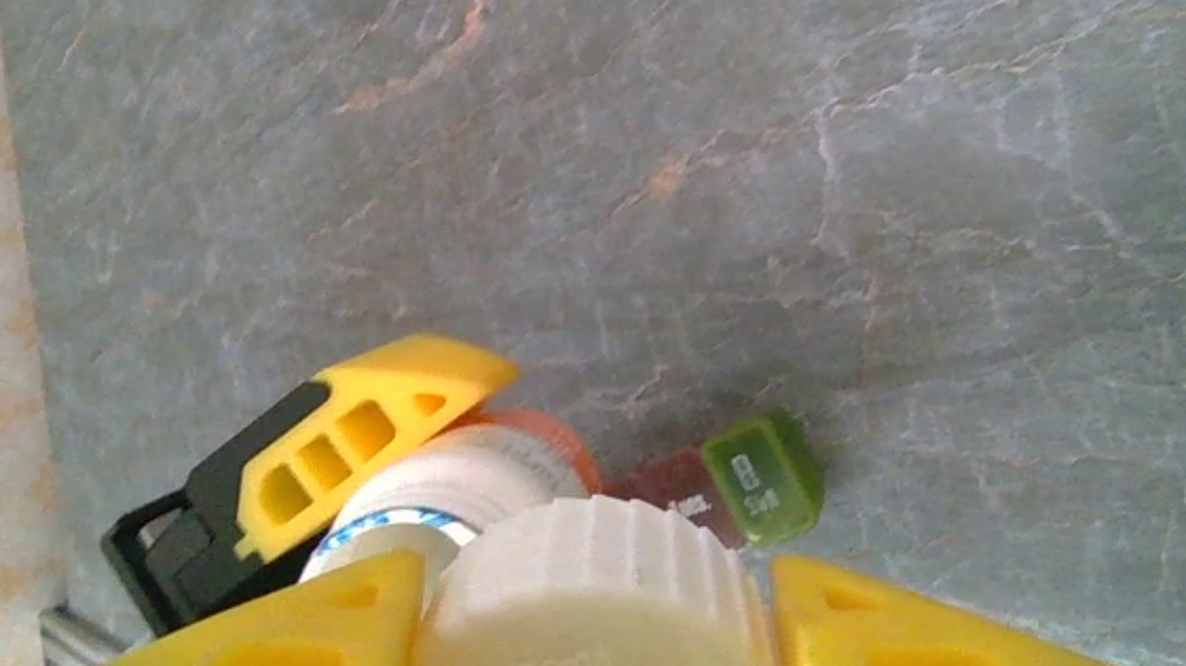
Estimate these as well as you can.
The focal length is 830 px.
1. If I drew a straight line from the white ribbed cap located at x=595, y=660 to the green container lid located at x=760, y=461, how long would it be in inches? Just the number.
8.0
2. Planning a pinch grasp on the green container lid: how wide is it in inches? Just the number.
1.4
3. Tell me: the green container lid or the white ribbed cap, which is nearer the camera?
white ribbed cap
